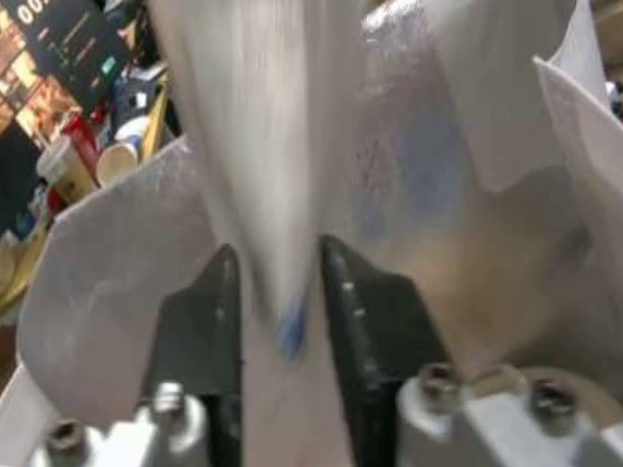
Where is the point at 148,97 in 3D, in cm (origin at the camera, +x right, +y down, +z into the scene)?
(-42.3, -26.4, 132.8)

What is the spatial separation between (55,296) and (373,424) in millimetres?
273

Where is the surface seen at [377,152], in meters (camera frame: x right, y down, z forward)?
(0.032, -0.030, 0.273)

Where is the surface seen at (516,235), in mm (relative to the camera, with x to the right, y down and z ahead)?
(105, 1, 292)

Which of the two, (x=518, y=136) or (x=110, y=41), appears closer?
(x=518, y=136)

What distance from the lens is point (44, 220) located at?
128.7 cm

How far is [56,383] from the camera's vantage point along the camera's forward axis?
31.0cm

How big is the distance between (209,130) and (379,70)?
145 millimetres

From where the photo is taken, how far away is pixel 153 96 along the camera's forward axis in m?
1.339

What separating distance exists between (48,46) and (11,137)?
19.6cm

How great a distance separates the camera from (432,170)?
0.278 metres

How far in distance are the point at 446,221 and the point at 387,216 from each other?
0.101ft

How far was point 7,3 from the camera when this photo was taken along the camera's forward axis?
3.745ft

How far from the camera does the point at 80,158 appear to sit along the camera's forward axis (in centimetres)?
111.8

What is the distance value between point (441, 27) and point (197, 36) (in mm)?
153

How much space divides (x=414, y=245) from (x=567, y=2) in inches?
4.57

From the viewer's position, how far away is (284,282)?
0.130m

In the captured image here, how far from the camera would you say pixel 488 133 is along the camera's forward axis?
264 mm

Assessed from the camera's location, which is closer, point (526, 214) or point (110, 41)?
point (526, 214)

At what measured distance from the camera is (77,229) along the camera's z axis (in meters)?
0.306

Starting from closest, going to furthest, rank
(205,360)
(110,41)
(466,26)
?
(205,360), (466,26), (110,41)

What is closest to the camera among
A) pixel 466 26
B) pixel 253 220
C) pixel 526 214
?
pixel 253 220
